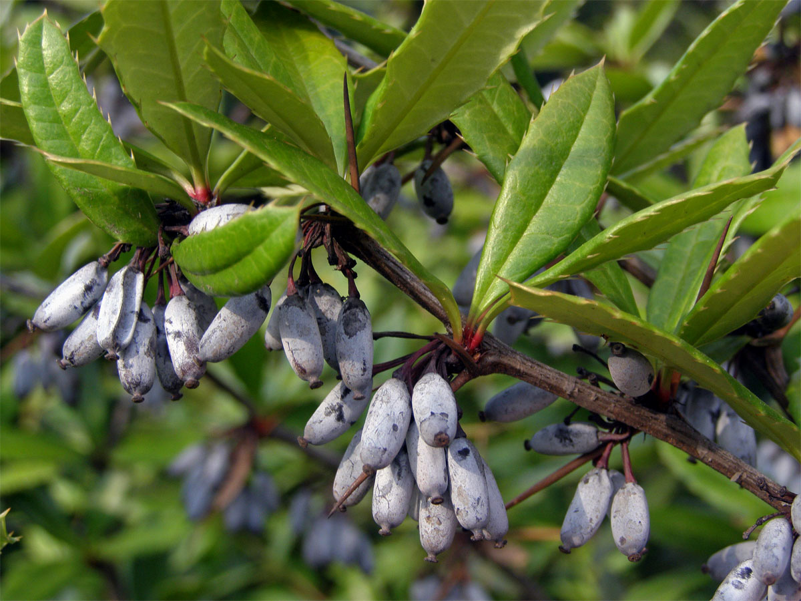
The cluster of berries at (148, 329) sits ten centimetres from the camera.
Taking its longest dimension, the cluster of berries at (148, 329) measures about two centimetres.
